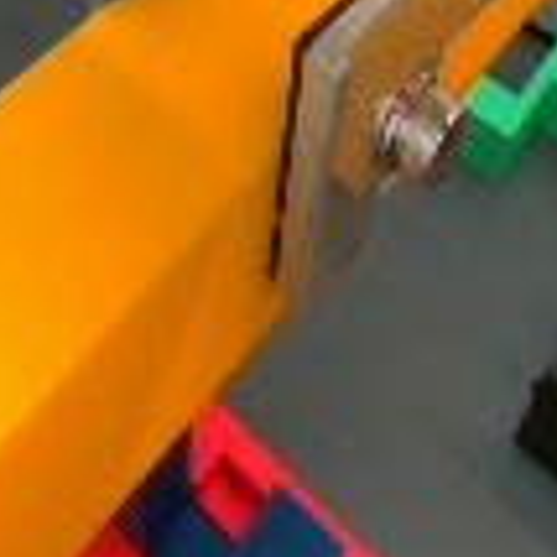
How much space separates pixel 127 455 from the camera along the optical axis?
143 mm

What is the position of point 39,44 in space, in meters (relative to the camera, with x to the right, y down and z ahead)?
(-0.143, -0.105, 0.477)

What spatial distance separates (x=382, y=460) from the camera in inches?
16.69

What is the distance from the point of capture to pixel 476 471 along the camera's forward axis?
42.7 cm

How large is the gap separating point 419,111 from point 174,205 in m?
0.04

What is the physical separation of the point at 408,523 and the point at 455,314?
0.11 metres

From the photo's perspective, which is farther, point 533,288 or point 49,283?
point 533,288

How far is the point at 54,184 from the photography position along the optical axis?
13.0 cm

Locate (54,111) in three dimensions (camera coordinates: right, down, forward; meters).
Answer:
(-0.039, -0.022, 0.138)

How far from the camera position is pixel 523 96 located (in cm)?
52.4

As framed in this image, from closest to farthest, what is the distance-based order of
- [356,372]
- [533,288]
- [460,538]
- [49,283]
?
1. [49,283]
2. [460,538]
3. [356,372]
4. [533,288]

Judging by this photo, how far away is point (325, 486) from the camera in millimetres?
413

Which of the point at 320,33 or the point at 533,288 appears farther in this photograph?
the point at 533,288

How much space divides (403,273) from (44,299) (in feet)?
1.25

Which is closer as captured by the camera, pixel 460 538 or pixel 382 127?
pixel 382 127

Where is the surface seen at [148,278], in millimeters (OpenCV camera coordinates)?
(-20, 0, 125)

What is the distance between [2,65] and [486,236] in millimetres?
296

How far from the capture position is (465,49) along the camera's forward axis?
0.647 ft

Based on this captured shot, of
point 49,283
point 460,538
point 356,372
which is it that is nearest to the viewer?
point 49,283

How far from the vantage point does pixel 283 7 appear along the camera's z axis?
159 mm

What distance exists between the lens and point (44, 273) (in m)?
0.12

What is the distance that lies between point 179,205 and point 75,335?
0.083 ft
